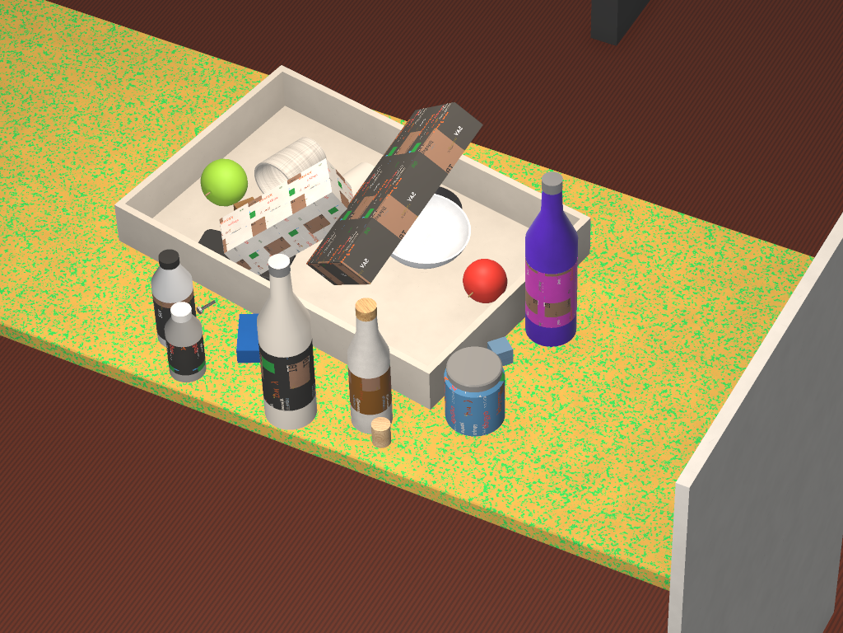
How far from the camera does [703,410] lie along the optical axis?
433.7 cm

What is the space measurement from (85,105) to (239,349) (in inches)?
25.09

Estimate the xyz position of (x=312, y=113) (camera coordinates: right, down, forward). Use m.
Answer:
(-0.173, -0.323, 4.786)

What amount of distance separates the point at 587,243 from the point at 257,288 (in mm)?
507

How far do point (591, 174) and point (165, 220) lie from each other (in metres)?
1.45

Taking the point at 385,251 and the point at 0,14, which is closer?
the point at 385,251

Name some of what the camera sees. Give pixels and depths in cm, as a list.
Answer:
- block [501, 349]: 439.2 cm
- bowl [435, 236]: 455.7 cm

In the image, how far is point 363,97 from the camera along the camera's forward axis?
6063 millimetres

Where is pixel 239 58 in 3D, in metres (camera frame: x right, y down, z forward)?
(-0.373, -0.528, 6.159)

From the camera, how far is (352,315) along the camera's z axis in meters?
4.49

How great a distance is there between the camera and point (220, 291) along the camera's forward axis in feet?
14.82

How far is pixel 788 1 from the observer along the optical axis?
6.24 meters

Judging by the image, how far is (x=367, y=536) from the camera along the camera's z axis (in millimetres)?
5248

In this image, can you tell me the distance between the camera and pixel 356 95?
606.9cm

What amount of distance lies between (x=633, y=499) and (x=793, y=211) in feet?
5.56

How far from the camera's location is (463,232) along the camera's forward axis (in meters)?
4.53

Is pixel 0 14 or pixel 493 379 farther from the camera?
pixel 0 14
